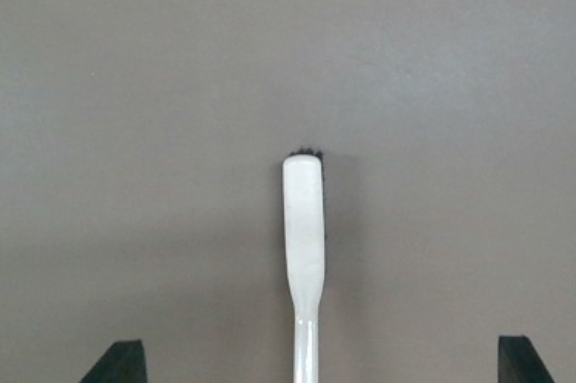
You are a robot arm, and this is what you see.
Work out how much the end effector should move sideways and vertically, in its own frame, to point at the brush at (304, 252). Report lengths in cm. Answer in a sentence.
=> It's 4.2 centimeters left and 11.1 centimeters down in the gripper's frame.
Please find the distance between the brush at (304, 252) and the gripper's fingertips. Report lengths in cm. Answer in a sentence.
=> From the end effector fingertips to the brush at (304, 252) it is 43.7 centimeters.
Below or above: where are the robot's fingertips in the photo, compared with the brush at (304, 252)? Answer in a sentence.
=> The robot's fingertips appear below the brush at (304, 252) in the photo.
